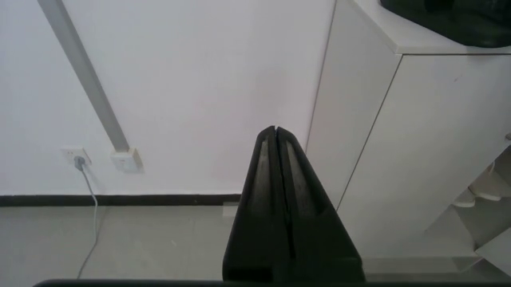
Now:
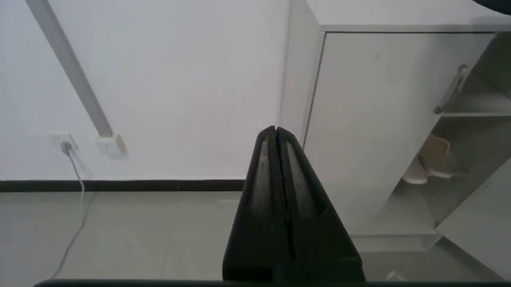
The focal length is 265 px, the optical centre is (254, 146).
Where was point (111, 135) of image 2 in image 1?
[127, 150]
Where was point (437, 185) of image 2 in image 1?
[477, 204]
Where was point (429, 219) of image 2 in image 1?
[469, 242]
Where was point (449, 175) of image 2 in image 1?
[499, 197]
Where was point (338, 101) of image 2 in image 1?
[402, 128]
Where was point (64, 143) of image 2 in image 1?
[77, 158]
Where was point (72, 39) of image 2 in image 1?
[90, 51]
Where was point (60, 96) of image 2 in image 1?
[75, 111]
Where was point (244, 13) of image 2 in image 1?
[279, 22]
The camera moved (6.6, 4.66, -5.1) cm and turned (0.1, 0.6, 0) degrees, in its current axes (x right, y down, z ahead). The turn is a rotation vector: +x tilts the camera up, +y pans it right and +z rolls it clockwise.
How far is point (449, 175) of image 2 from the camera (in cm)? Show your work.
Same point in image 1: (499, 197)
Lens distortion: small
Corrected for the turn = (499, 197) rotated by (-0.1, -0.6, 0) degrees = (494, 197)
Shift in x = 494 - 449 = 45 px
Pixels from centre = 494 - 254 = 240 px
Depth = (focal length * move right - pixels from centre * move ahead) / shift = (265 * 6.6 - 240 * (-5.1)) / 45 = (1749 - (-1224)) / 45 = 2973 / 45 = 66.1 cm
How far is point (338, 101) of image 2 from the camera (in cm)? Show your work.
Same point in image 1: (402, 128)
Lens distortion: small
Corrected for the turn = (402, 128) rotated by (-0.1, -0.6, 0) degrees = (398, 129)
Shift in x = 398 - 338 = 60 px
Pixels from centre = 398 - 254 = 144 px
Depth = (focal length * move right - pixels from centre * move ahead) / shift = (265 * 6.6 - 144 * (-5.1)) / 60 = (1749 - (-734.4)) / 60 = 2483.4 / 60 = 41.4 cm
